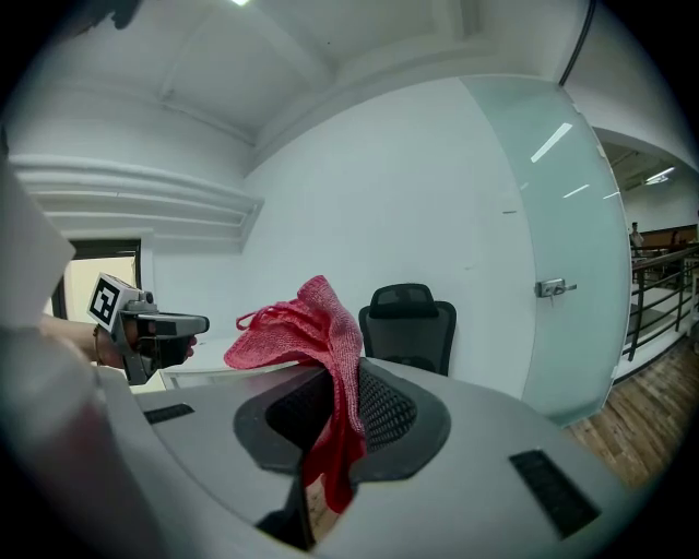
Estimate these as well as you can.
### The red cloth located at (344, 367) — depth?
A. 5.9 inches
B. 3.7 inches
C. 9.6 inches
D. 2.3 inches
B

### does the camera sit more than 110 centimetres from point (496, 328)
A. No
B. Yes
A

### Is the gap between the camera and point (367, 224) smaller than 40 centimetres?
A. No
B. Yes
A

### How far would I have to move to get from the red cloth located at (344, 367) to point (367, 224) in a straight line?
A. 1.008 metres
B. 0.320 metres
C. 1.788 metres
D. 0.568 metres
A

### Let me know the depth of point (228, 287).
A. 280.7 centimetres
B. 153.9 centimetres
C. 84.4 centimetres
B

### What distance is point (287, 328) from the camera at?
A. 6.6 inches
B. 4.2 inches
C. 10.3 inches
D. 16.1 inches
B

